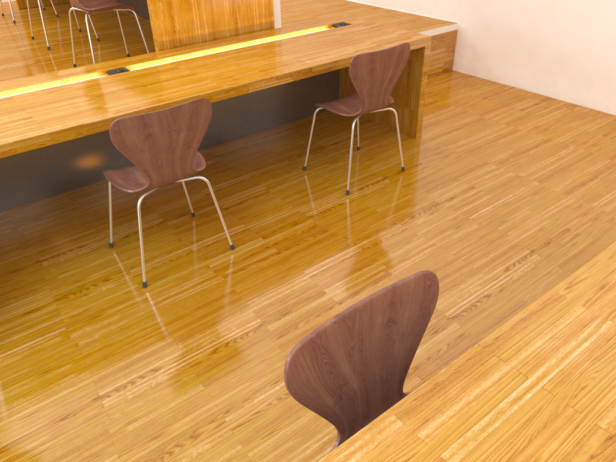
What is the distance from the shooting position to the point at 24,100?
87.4 inches

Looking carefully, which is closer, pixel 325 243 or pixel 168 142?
pixel 168 142

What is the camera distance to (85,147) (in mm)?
2772

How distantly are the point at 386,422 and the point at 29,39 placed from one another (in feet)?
14.1

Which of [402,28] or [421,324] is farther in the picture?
[402,28]

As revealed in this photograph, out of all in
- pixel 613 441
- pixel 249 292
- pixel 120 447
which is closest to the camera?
pixel 613 441

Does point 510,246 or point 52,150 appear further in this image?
point 52,150

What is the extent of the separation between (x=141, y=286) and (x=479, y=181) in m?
1.78

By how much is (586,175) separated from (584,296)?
1994 millimetres

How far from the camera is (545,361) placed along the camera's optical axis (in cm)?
98

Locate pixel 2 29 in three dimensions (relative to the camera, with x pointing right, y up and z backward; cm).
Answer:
(-251, 166, -438)

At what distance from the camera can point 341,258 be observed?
227cm

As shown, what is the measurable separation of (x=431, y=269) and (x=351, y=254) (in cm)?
34

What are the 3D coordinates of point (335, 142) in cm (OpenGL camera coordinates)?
(17, 54, -327)

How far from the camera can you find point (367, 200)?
8.78ft

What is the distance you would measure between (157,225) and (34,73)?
5.23ft

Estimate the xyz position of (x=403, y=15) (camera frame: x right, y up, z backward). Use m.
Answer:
(0.81, 1.82, -4.51)

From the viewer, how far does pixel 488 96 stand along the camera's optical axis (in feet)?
12.8

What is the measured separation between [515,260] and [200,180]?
5.40 feet

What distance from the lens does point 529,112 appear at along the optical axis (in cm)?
363

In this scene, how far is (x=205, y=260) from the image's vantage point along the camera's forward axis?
2281mm

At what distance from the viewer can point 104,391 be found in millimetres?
1702

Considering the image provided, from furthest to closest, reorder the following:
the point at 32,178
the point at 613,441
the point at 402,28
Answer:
the point at 402,28
the point at 32,178
the point at 613,441
